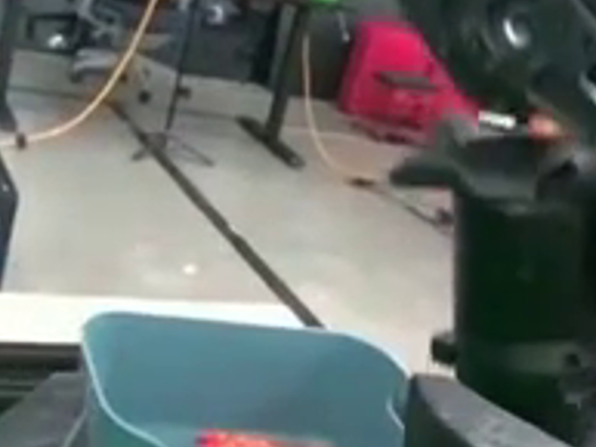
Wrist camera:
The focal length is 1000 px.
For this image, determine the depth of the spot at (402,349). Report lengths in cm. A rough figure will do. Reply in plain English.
From where the picture was taken, the spot at (402,349) is about 297 cm away.
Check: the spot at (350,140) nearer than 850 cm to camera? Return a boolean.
True
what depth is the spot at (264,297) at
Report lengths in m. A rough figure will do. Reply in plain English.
Seen from the camera, the spot at (264,297) lies at a depth of 3.09 m.
